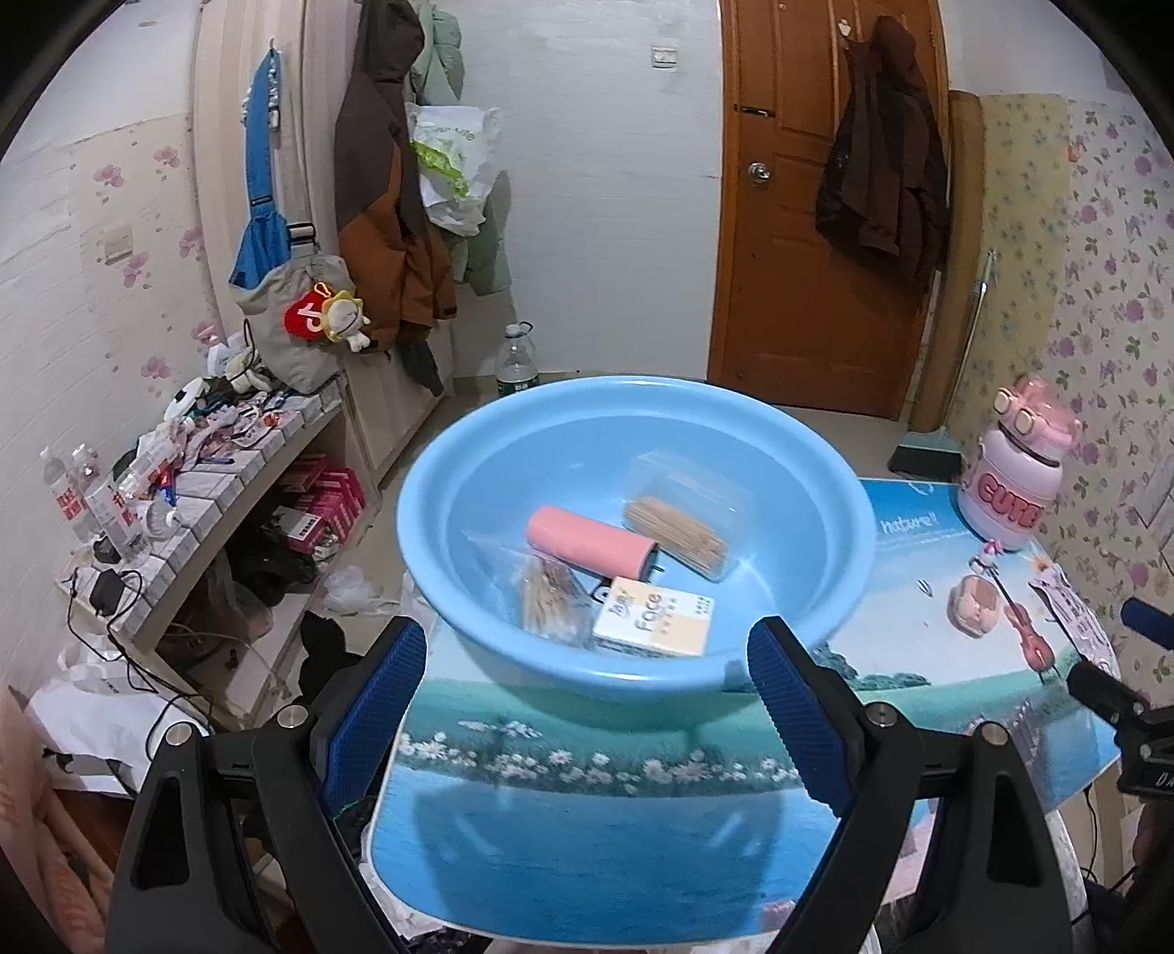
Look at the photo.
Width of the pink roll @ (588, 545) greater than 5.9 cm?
No.
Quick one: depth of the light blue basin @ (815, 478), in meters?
Depth: 0.250 m.
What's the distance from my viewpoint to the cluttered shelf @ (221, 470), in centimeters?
Close to 64.6 cm.
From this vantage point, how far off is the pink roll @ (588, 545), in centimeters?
Estimated at 28.8 cm.
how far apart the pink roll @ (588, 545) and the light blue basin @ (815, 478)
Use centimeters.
Straight line: 15.0 cm.
